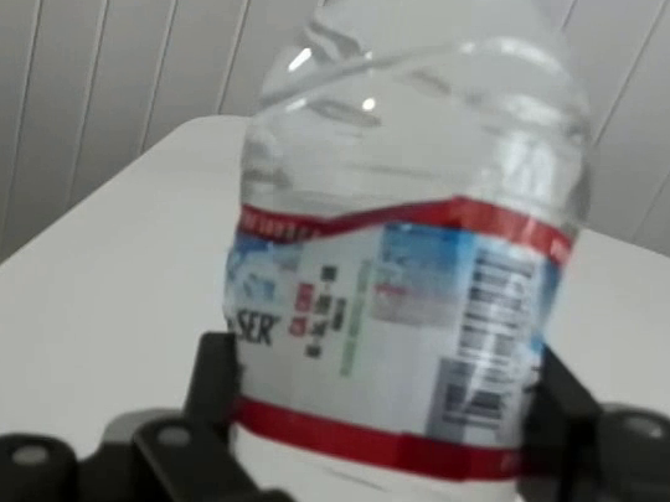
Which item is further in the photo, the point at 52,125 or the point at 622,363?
the point at 52,125

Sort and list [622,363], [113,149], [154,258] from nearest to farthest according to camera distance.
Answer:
[154,258] → [622,363] → [113,149]

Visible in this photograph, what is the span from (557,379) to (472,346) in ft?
0.052

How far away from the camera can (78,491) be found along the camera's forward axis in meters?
0.112

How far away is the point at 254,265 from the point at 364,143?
28 millimetres

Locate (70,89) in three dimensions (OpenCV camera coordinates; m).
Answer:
(-0.332, -0.204, 1.114)

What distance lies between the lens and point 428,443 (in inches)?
5.74

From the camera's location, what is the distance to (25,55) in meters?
1.105

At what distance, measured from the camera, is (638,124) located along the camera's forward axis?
3.461ft

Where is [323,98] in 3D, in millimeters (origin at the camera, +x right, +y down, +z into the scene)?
(-2, -25, 153)

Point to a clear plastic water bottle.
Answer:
[406, 325]

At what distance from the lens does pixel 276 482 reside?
149mm

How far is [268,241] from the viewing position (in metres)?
0.154

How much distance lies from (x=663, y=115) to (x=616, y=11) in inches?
4.92

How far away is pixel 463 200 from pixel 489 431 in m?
0.037

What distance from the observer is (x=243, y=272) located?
15.9 centimetres

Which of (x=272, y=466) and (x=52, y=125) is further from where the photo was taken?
(x=52, y=125)

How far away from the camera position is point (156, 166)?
1.729ft
